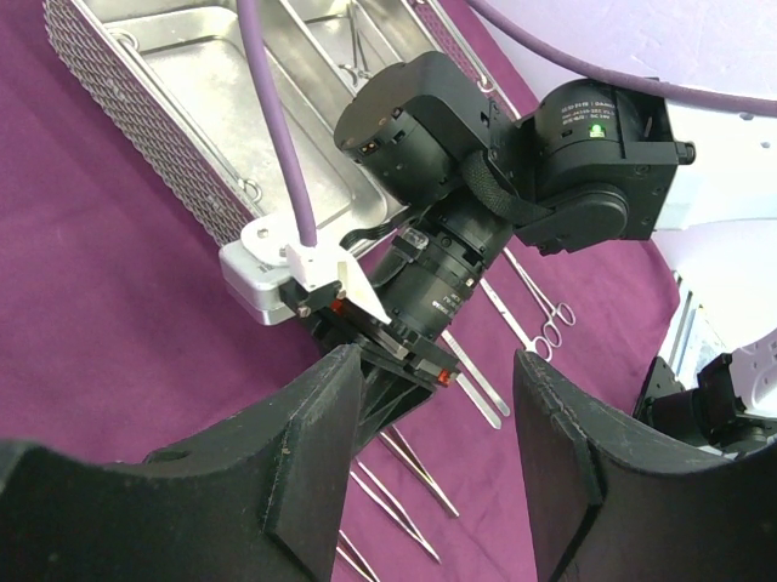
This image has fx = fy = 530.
Measure how far the shiny two-compartment rectangular steel tray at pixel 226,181 is from the gripper's fingertips.
Answer: Around 21.4 cm, I'd say.
How far are the fingers' ends from the purple cloth at pixel 101,352?
Answer: Approximately 23.4 cm.
Please estimate how far the tweezers at pixel 419,472 lies ahead of the gripper tips along its pointing axis.
Answer: Around 6.5 cm to go.
Which way is the tweezers at pixel 419,472 from the gripper, left or right?
Answer: Left, as far as I can tell.
